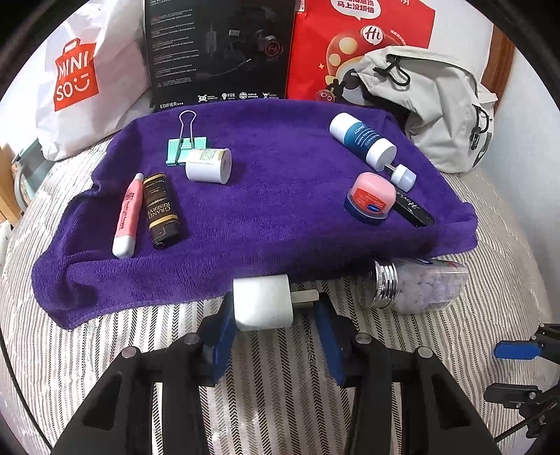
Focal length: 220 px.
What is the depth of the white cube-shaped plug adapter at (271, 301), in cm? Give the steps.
Real size ≈ 4.2 cm
Opposite edges: (234, 305), (318, 298)
Size in the image = sqrt((318 - 234)^2 + (305 - 298)^2) = 84 px
Depth = focal length * real size / size in the image = 220 * 4.2 / 84 = 11.0 cm
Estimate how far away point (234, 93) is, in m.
0.27
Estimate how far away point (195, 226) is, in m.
0.15
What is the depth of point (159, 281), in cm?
10.2
